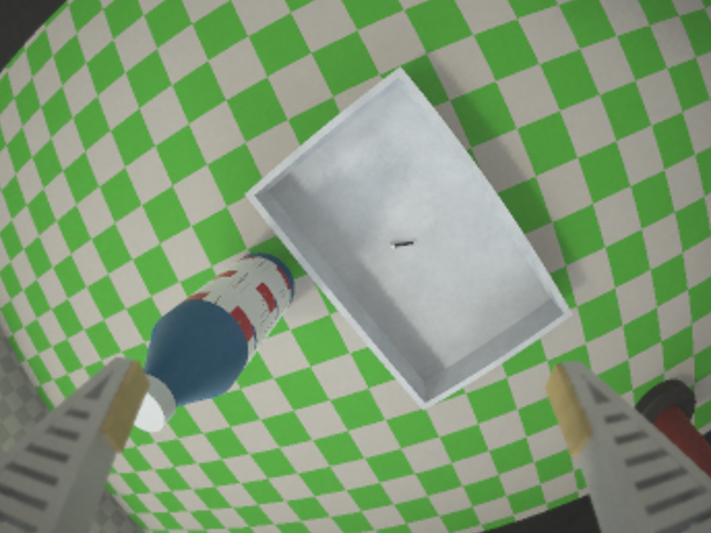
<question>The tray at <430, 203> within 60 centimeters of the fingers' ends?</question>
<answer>Yes.</answer>
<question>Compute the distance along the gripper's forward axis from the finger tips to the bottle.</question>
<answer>11.6 centimeters.</answer>
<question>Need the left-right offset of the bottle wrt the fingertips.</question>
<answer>8.1 centimeters left.</answer>
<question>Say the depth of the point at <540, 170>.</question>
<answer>32.7 centimeters.</answer>
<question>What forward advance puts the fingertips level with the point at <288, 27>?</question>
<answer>32.1 centimeters.</answer>
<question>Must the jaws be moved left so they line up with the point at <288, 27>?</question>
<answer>Yes.</answer>
